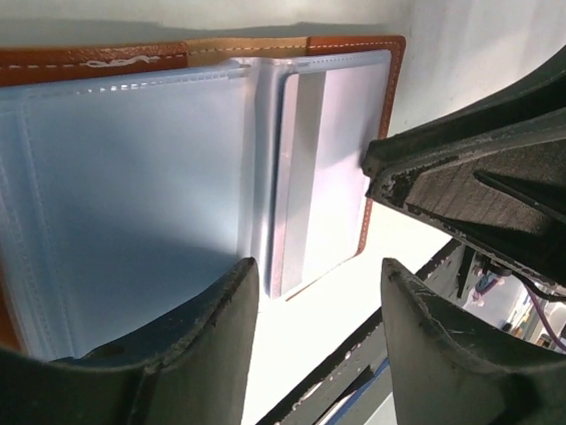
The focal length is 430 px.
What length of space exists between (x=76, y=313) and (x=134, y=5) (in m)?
0.07

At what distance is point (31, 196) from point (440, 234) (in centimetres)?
27.7

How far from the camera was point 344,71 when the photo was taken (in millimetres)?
148

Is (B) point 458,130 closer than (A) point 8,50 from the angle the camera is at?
No

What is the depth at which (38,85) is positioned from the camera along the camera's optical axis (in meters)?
0.09

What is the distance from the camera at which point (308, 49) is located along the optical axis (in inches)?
5.39

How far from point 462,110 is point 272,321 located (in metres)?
0.12

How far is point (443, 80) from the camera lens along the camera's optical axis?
21.6 centimetres

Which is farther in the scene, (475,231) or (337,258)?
(337,258)

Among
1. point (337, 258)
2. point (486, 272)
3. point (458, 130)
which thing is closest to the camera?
point (458, 130)

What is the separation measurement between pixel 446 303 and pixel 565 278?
0.08 m

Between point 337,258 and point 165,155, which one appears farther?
point 337,258

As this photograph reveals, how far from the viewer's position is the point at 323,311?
22.7cm

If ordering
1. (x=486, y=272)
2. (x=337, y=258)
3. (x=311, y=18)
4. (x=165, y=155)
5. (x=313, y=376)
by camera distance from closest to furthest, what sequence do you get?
(x=165, y=155) → (x=311, y=18) → (x=337, y=258) → (x=313, y=376) → (x=486, y=272)

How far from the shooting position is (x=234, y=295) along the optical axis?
110 mm

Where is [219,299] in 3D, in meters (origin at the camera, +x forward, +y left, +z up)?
(0.106, 0.015, -0.021)

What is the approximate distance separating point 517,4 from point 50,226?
0.888 ft

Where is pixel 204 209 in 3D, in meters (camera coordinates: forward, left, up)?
(0.129, 0.023, 0.001)

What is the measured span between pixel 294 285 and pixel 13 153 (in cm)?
11.5

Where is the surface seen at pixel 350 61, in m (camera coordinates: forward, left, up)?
(0.149, -0.024, 0.053)

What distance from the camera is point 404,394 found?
102 mm

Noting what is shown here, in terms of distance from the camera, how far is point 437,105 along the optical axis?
0.22m

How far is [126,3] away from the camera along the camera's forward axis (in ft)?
0.32
